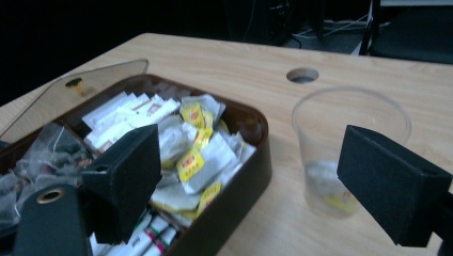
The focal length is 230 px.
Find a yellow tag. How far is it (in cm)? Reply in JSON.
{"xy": [190, 162], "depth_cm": 22.3}
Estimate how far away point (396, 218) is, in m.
0.07
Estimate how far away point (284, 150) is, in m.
0.26
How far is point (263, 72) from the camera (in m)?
0.40
